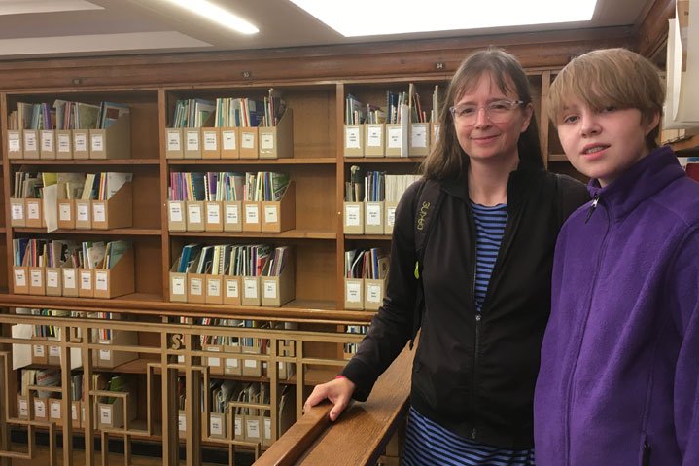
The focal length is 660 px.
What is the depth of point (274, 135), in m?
3.695
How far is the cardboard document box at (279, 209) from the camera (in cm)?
374.2
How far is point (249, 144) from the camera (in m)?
3.717
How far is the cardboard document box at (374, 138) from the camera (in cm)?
353.9
